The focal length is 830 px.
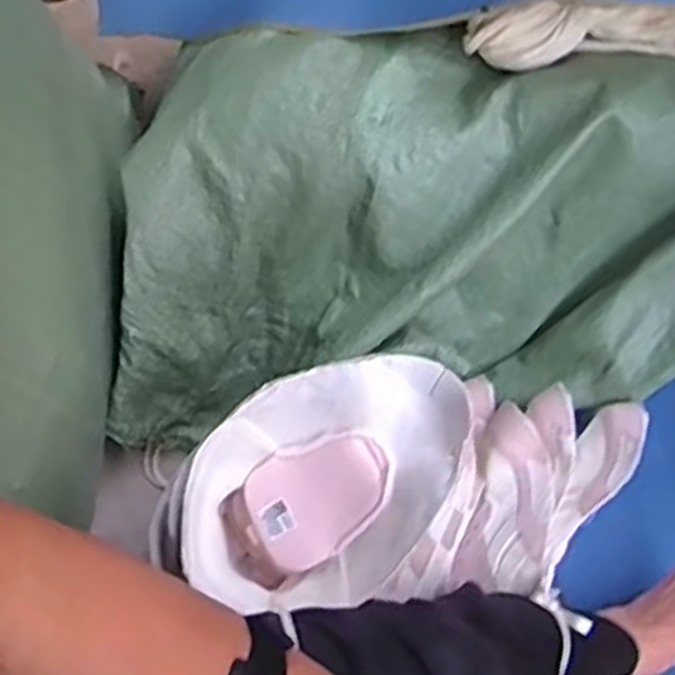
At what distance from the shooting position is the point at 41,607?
1.051 feet

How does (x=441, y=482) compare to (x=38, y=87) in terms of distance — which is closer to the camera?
(x=441, y=482)

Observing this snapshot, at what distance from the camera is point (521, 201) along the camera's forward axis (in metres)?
0.727

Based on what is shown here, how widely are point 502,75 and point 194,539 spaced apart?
0.482 metres

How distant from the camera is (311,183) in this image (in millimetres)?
760

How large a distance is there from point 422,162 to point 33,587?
0.533 m

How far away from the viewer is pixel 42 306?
2.009ft

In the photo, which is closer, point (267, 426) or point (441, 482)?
point (441, 482)

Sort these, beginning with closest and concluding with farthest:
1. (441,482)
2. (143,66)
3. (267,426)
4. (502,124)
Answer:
1. (441,482)
2. (267,426)
3. (502,124)
4. (143,66)

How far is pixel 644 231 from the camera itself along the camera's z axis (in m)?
0.791

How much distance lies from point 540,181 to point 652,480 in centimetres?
40.4

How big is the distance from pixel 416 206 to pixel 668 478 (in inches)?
17.01

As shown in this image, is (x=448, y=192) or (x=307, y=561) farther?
(x=448, y=192)

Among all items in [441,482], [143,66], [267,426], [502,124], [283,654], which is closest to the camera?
[283,654]

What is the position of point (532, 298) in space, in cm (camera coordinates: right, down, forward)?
(19.7, -3.9, 84.2)

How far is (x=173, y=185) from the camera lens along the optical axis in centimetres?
76.7

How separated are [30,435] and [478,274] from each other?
45.6 centimetres

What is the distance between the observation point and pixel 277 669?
383 millimetres

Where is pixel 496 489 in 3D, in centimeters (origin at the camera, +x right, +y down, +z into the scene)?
(14.6, 14.0, 76.4)

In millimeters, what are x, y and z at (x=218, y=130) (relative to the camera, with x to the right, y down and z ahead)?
(-108, -188, 755)

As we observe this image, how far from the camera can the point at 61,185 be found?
663mm

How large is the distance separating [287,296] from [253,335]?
58 millimetres

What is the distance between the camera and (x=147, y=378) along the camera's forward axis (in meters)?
0.815
